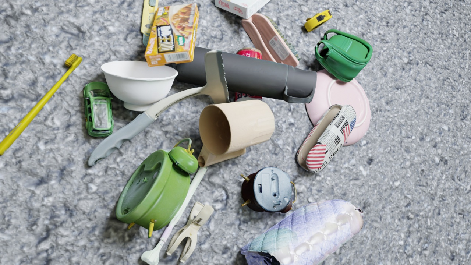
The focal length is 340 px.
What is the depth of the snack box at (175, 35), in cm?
58.7
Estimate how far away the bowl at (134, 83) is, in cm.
55.0
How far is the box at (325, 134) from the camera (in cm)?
69.8
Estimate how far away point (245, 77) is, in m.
0.561
